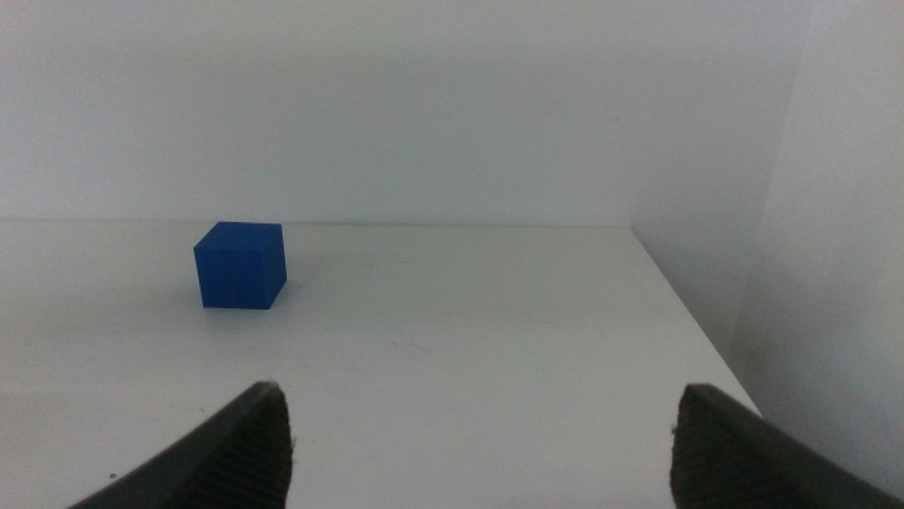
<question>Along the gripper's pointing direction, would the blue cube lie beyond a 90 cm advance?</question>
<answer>Nope</answer>
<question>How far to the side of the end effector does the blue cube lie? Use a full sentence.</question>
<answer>The side-to-side move that centers the gripper on the blue cube is 16.3 cm left.</answer>
